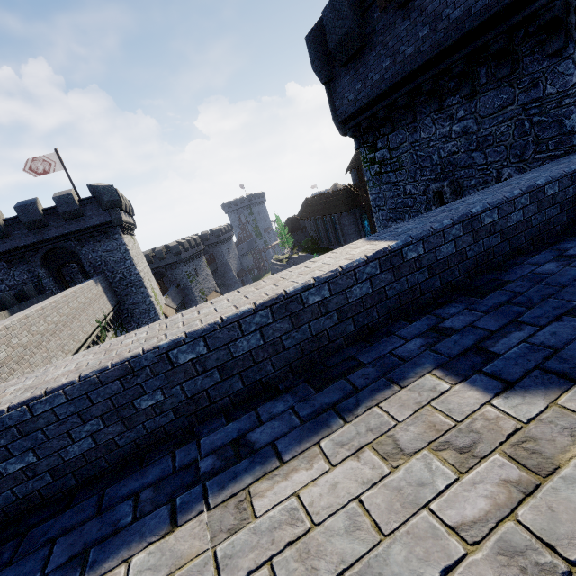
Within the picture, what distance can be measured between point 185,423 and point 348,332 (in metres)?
2.12

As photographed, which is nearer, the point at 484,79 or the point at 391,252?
the point at 391,252

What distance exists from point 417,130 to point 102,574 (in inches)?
474

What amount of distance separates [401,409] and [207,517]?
1730mm

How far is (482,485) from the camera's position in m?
1.74

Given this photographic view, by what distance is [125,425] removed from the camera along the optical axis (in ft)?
9.22

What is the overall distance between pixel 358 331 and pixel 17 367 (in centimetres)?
1159

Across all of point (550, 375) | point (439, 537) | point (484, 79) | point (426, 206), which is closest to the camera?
point (439, 537)

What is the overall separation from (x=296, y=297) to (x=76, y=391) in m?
2.29

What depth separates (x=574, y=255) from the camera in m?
4.14

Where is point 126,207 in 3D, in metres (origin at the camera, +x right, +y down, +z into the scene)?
(-15.76, -7.86, 28.09)

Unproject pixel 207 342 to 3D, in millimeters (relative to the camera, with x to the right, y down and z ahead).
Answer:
(-835, 564, 2984)

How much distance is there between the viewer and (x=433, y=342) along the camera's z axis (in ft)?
10.6

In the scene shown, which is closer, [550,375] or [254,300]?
[550,375]

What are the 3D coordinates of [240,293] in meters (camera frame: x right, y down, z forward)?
(-0.60, 0.07, 3.68)

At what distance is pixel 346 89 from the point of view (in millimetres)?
11258

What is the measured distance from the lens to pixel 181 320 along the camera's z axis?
132 inches

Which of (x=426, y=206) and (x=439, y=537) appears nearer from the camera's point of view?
(x=439, y=537)

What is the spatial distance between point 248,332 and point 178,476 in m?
1.42

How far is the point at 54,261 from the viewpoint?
2402 cm

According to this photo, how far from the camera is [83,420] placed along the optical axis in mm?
2666

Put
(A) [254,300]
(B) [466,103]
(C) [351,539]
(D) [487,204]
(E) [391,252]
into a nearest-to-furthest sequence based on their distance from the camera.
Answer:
(C) [351,539] → (A) [254,300] → (E) [391,252] → (D) [487,204] → (B) [466,103]

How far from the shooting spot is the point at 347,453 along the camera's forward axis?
87.9 inches
